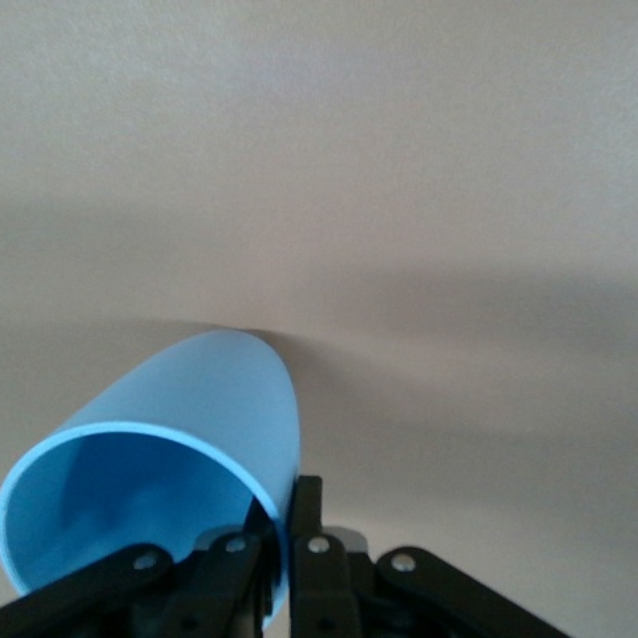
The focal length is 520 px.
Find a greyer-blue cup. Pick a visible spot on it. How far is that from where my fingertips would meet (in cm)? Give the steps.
Where the fingertips would meet: pixel (292, 508), depth ≈ 16.4 cm
Greyer-blue cup: pixel (161, 464), depth ≈ 20.4 cm
Forward = object depth - fingertip depth = 20.4 - 16.4 = 4.0 cm
Right of the fingertips ≈ -5.5 cm
Down from the fingertips ≈ -0.3 cm
Total distance = sqrt(forward^2 + right^2 + down^2) = sqrt(4.0^2 + (-5.5)^2 + (-0.3)^2) = 6.8 cm
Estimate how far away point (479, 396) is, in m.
0.240
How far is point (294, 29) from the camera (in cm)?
19.9
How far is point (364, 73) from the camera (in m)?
0.202
